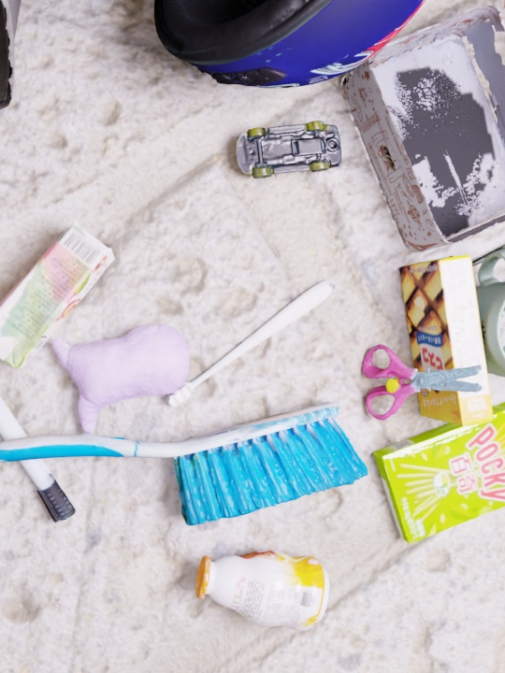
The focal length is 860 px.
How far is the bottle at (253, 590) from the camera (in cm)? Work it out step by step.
Opposite edges: (196, 579), (327, 595)
Actual span across the line of sight ≈ 11.2 cm
Span in pixels = √((327 - 196)² + (595 - 579)²) = 132 px
Distance from the camera = focal length · actual span / span in pixels = 860 · 11.2 / 132 = 73.0 cm
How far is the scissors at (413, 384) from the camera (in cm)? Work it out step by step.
Opposite edges: (364, 375), (480, 366)
Actual span across the line of sight ≈ 9.7 cm
Span in pixels = √((480 - 364)² + (375 - 366)²) = 116 px
Distance from the camera = focal length · actual span / span in pixels = 860 · 9.7 / 116 = 71.9 cm
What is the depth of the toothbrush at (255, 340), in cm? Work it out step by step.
Opposite edges: (169, 404), (332, 282)
Actual span across the line of sight ≈ 17.6 cm
Span in pixels = √((332 - 169)² + (404 - 282)²) = 204 px
Distance from the camera = focal length · actual span / span in pixels = 860 · 17.6 / 204 = 74.2 cm
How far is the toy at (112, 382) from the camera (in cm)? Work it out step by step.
Opposite edges: (75, 385), (187, 344)
Actual span across the line of sight ≈ 9.9 cm
Span in pixels = √((187 - 75)² + (385 - 344)²) = 119 px
Distance from the camera = focal length · actual span / span in pixels = 860 · 9.9 / 119 = 71.5 cm
